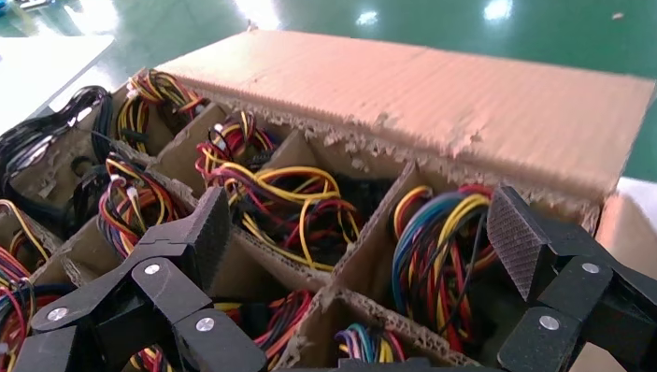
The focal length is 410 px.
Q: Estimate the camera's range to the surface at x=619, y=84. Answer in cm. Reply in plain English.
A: I'd say 24.2 centimetres.
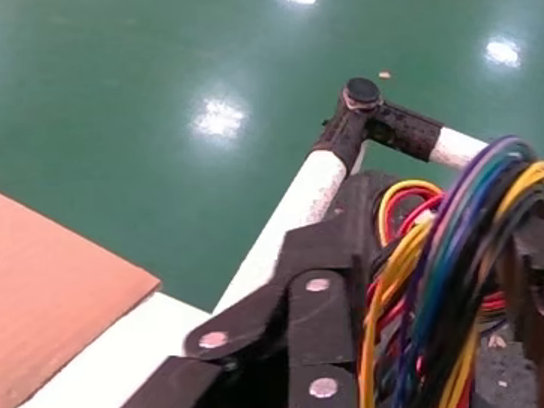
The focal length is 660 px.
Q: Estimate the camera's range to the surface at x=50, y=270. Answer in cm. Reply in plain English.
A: I'd say 40.9 centimetres.
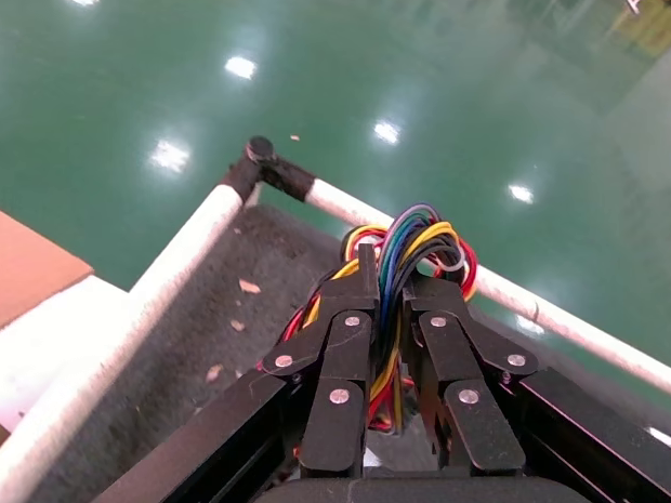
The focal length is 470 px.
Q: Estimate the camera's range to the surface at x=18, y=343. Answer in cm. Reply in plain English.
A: I'd say 32.4 centimetres.
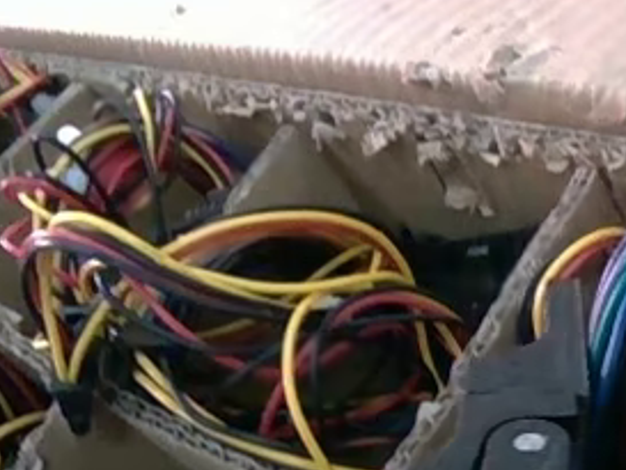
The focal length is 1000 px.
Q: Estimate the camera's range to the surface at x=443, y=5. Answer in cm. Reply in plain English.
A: I'd say 24.8 centimetres.
